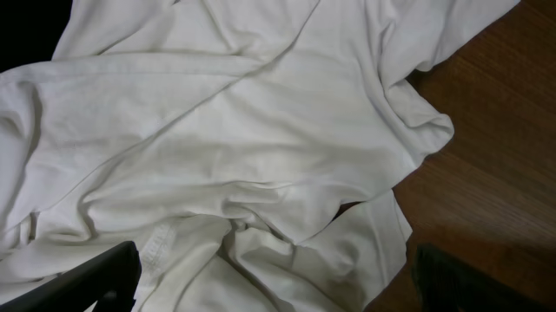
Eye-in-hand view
The off-center distance of the black cloth seen at 25,25 from the gripper centerline is 154 mm to the left.
The off-center distance of the white garment seen at 243,148 from the gripper centerline is 24 mm to the left.
The range from the camera to the black cloth seen at 25,25 is 170 mm.
Projected onto the approach axis, the distance from the fingertips to the white garment seen at 243,148 comes to 111 mm.
